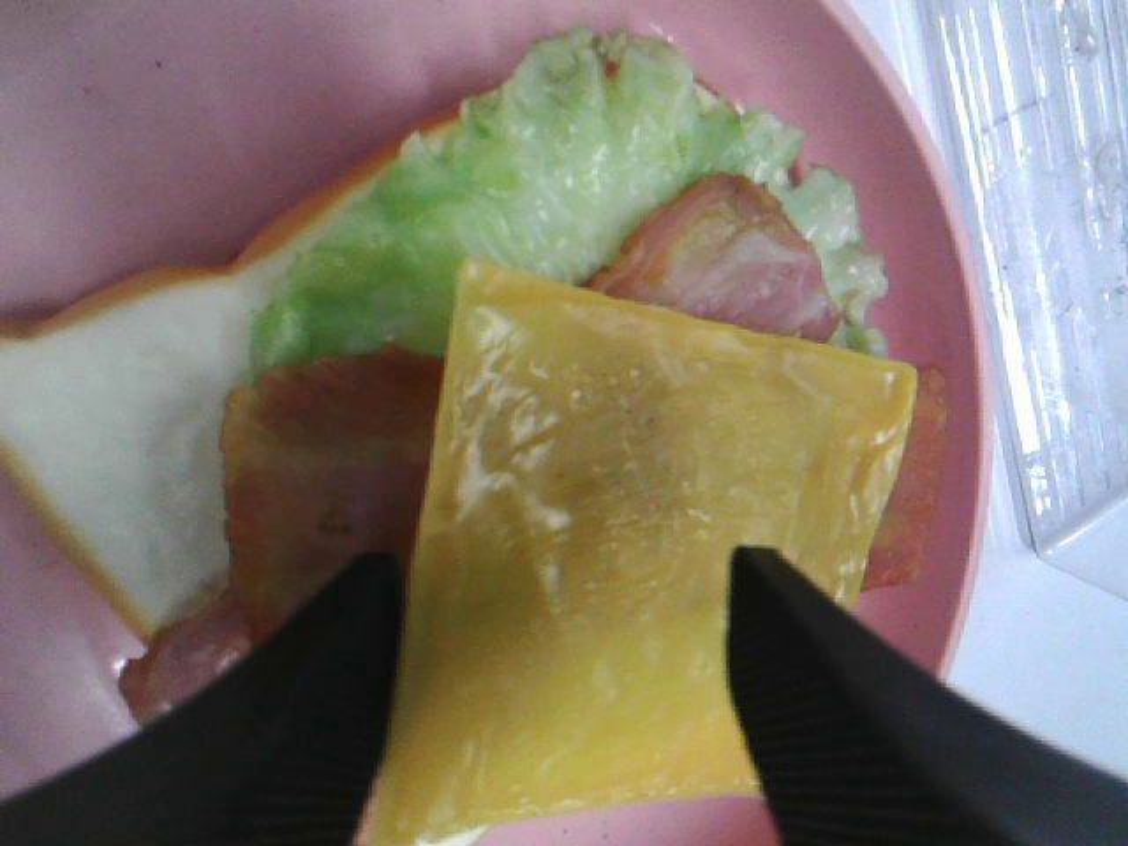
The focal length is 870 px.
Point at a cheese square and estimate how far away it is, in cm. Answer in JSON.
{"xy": [621, 441], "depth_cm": 12.8}
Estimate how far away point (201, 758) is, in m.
0.07
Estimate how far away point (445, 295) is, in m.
0.12
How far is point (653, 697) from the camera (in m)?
0.13
